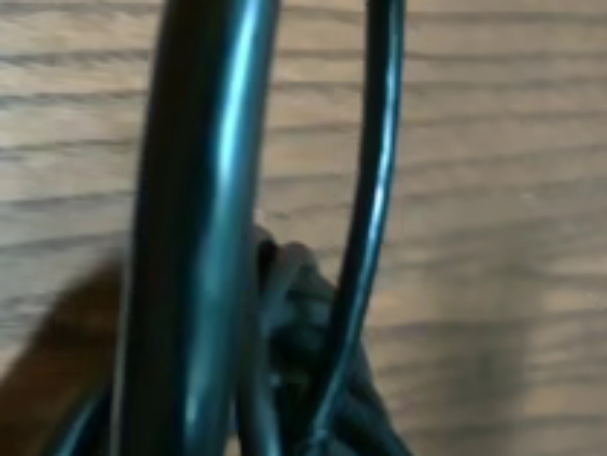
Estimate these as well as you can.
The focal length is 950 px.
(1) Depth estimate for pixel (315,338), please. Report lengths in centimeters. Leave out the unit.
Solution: 15.4
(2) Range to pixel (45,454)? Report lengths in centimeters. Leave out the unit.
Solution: 11.9
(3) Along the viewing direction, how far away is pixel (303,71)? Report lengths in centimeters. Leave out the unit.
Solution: 17.7
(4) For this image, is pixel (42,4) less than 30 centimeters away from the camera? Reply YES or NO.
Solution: YES
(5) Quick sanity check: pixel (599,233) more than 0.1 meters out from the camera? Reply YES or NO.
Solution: YES
